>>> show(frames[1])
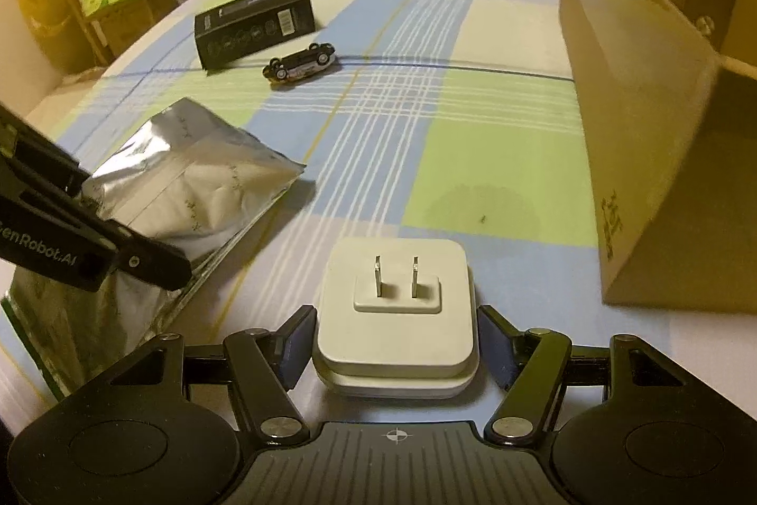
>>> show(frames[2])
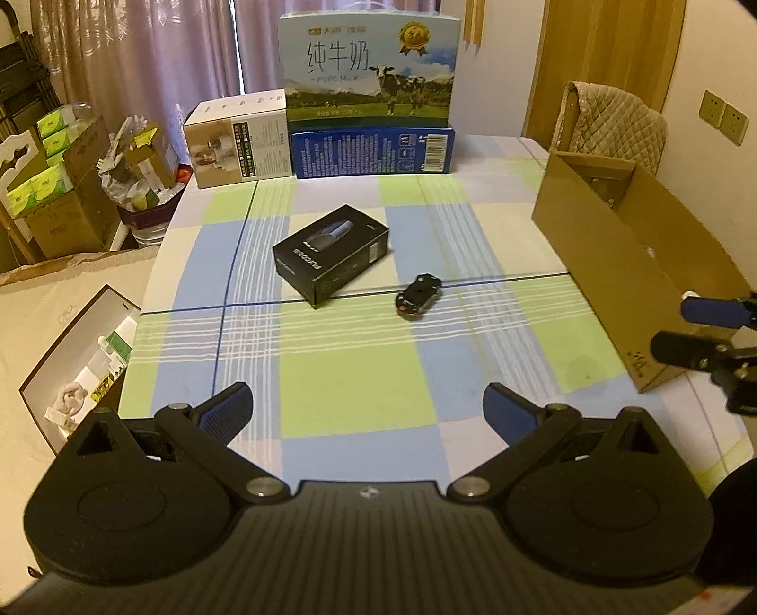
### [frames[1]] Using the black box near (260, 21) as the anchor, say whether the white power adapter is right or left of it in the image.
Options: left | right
right

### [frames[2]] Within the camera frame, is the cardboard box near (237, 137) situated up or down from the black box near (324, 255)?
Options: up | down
up

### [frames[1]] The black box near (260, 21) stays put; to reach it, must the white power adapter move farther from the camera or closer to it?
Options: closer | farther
farther

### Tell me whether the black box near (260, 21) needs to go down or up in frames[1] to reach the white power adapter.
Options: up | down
down

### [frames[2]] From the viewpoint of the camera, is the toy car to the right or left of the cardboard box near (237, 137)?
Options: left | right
right

